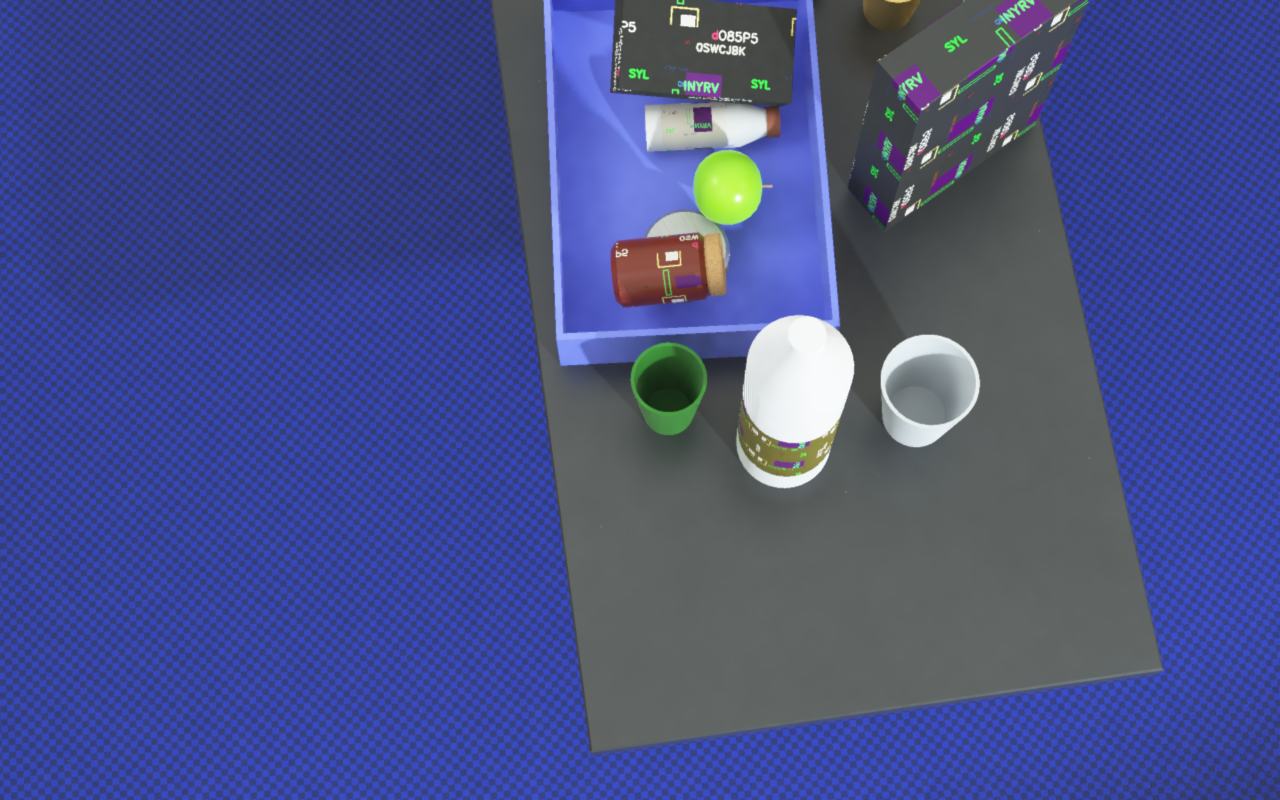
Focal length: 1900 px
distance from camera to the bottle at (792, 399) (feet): 5.0
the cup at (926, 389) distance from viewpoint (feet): 5.9
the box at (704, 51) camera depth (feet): 5.9
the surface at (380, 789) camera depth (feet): 7.5
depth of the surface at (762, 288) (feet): 6.0
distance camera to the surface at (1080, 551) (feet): 5.7
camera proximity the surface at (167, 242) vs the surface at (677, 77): surface at (677, 77)
